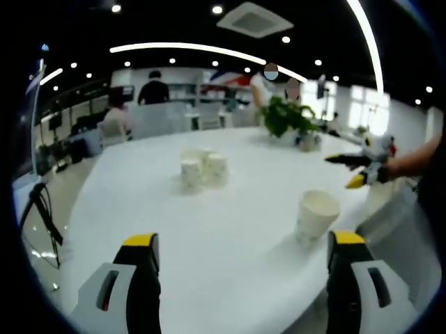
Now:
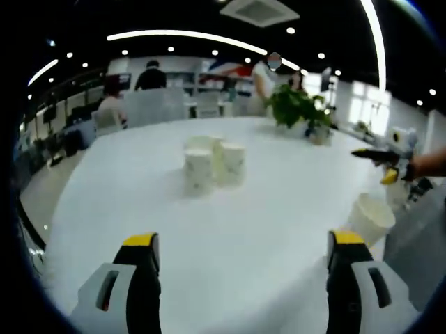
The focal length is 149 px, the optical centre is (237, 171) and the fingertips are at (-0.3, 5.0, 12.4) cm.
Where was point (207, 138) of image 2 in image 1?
[198, 151]
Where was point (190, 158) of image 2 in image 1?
[184, 166]
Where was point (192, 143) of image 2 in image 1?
[187, 155]
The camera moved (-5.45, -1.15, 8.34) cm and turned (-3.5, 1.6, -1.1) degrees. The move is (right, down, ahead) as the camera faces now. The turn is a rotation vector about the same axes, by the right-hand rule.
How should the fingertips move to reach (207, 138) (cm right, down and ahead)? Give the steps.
Same point in image 1: (198, 151)
Lens distortion: small
With the camera's turn undone = (198, 151) rotated by (3.5, -1.6, 1.1) degrees = (194, 141)
Shift in x = 194 − 207 = -13 px
Pixels from centre = 194 − 237 = -43 px
Depth = (focal length × move right − pixels from centre × move ahead) ÷ shift = (149 × (-5.45) − (-43) × 8.34) ÷ (-13) = (-812.05 − (-358.62)) ÷ (-13) = -453.43 ÷ (-13) = 34.9 cm
Right of the camera ≈ -7.4 cm
Down from the camera ≈ -7.8 cm
Offset = (right, down, depth) − fingertips = (-7.4, -7.8, 34.9) − (-0.3, 5.0, 12.4) = (-7.1, -12.8, 22.5) cm
Would the fingertips close on that exact spot? no
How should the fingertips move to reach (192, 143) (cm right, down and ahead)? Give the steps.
Same point in image 1: (187, 155)
Lens distortion: too large to triangulate
Estimated depth ≈ 31.9 cm
Right of the camera ≈ -10.1 cm
Down from the camera ≈ -6.1 cm
Offset = (right, down, depth) − fingertips = (-10.1, -6.1, 31.9) − (-0.3, 5.0, 12.4) = (-9.8, -11.1, 19.5) cm
Would the fingertips close on that exact spot? no
